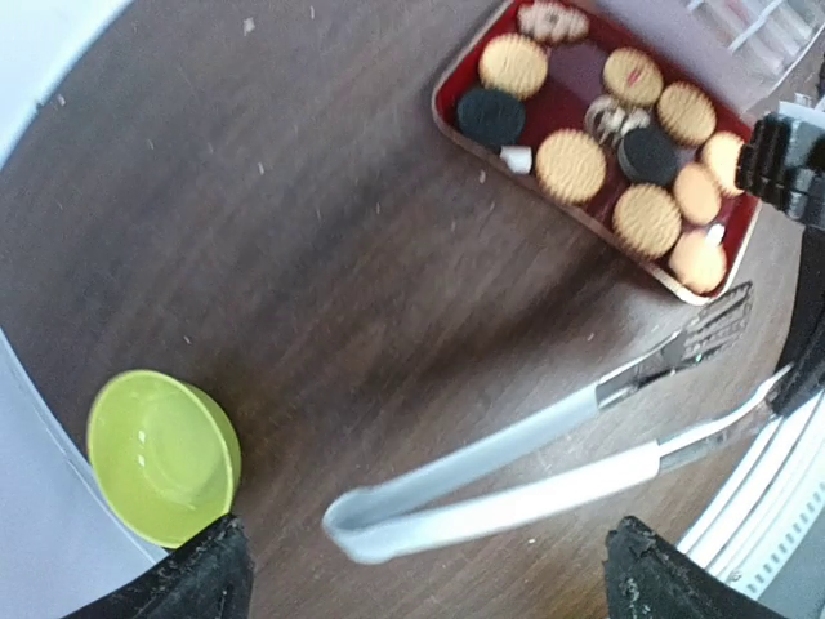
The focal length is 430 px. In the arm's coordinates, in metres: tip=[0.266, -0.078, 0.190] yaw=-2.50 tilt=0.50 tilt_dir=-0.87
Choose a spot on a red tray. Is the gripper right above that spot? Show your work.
Red tray: pixel (569, 90)
Spot straight below the gripper: (435, 464)
Gap right in the picture ≈ 0.095 m
Gap up in the picture ≈ 0.235 m
Picture right, in the arm's axes = (cos(yaw), sin(yaw)) = (cos(-2.50), sin(-2.50)) = (-0.801, -0.598)
Picture up, in the arm's axes = (-sin(yaw), cos(yaw)) = (0.598, -0.801)
Move = gap right × picture right + gap up × picture up = 0.095 × (-0.801, -0.598) + 0.235 × (0.598, -0.801) = (0.064, -0.245) m
New position = tip + move = (0.266, -0.078) + (0.064, -0.245) = (0.330, -0.323) m
Distance to move = √(0.064² + (-0.245)²) = 0.253 m
Lined up (within 0.02 m)? 0.253 ≥ 0.02, so no
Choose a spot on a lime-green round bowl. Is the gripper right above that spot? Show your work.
Lime-green round bowl: pixel (164, 450)
Spot straight below the gripper: (435, 464)
Gap right in the picture ≈ -0.190 m
Gap up in the picture ≈ -0.023 m, after correcting for the viewing angle (in raw pixels, the point is above the landing spot)
Picture right, in the arm's axes = (cos(yaw), sin(yaw)) = (cos(-2.50), sin(-2.50)) = (-0.801, -0.598)
Picture up, in the arm's axes = (-sin(yaw), cos(yaw)) = (0.598, -0.801)
Move = gap right × picture right + gap up × picture up = -0.190 × (-0.801, -0.598) + (-0.023) × (0.598, -0.801) = (0.138, 0.132) m
New position = tip + move = (0.266, -0.078) + (0.138, 0.132) = (0.404, 0.054) m
Distance to move = √(0.138² + 0.132²) = 0.191 m
Lined up (within 0.02 m)? 0.191 ≥ 0.02, so no
